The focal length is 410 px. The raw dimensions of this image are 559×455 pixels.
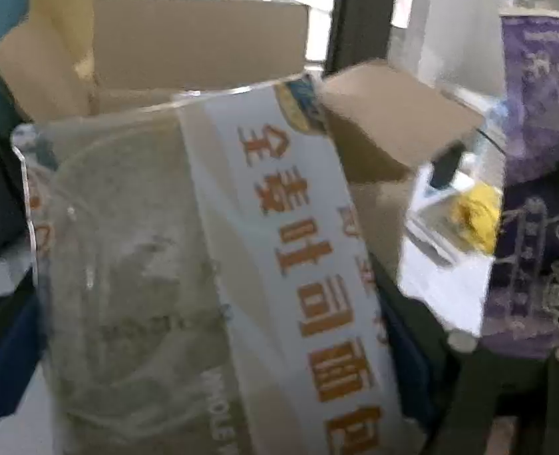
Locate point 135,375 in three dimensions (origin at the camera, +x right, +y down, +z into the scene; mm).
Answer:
(-31, 35, 85)

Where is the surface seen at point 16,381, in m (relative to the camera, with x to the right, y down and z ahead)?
(-0.054, 0.036, 0.071)

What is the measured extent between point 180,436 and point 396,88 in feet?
1.475

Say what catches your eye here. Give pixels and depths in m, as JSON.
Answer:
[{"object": "cardboard box", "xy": [199, 53], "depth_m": 0.442}]

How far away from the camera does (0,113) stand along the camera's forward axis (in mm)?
320

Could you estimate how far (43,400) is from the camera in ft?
0.807

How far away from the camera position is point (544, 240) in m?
0.187

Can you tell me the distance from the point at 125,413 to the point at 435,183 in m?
0.543

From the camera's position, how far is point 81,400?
0.082m

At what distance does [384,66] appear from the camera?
49.2 centimetres

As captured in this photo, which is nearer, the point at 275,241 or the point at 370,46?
the point at 275,241

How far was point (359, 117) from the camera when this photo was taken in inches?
17.08

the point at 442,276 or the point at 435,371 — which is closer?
the point at 435,371

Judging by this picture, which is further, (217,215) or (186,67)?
(186,67)

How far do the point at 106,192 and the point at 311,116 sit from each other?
0.056m

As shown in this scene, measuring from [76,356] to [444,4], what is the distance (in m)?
2.310

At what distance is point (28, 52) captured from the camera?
259mm

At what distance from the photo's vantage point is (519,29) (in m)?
0.178
